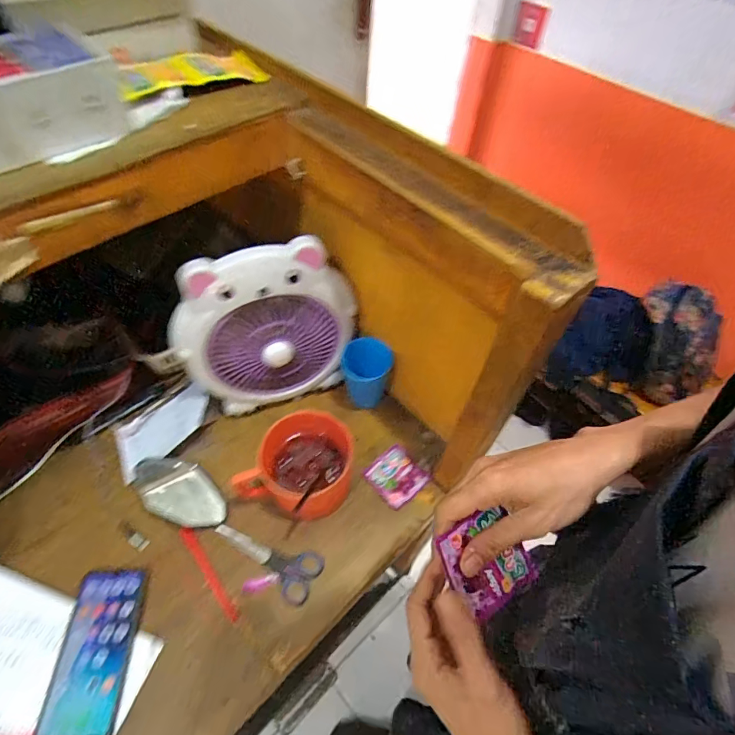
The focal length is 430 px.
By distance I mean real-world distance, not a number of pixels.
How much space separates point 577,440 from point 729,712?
188 mm

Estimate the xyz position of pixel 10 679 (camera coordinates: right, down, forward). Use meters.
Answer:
(-0.393, 0.344, 0.476)

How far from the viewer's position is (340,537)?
595mm

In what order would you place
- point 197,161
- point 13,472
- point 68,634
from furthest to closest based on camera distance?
point 13,472 → point 68,634 → point 197,161

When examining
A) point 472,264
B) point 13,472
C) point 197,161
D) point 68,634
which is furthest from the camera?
point 13,472

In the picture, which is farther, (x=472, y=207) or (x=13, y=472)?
(x=13, y=472)

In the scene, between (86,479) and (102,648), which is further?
(86,479)

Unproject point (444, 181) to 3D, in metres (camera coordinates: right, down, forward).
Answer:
(0.070, -0.169, 0.391)

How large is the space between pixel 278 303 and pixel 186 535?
1.073ft

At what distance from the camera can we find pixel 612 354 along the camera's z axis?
1.14m

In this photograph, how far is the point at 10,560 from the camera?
1.772 ft

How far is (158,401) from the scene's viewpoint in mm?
695

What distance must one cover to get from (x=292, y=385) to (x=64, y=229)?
1.179ft

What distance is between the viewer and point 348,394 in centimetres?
71.5

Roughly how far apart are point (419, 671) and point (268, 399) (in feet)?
1.43

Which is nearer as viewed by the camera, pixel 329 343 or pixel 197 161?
pixel 197 161

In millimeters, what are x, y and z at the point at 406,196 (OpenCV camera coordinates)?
(36, -156, 393)

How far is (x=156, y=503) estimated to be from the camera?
568mm

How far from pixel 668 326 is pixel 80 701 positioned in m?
1.29

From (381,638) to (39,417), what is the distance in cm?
99.4

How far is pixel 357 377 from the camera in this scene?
0.62 m

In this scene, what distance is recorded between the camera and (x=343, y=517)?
0.61 metres

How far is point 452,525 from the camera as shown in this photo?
32.9 centimetres
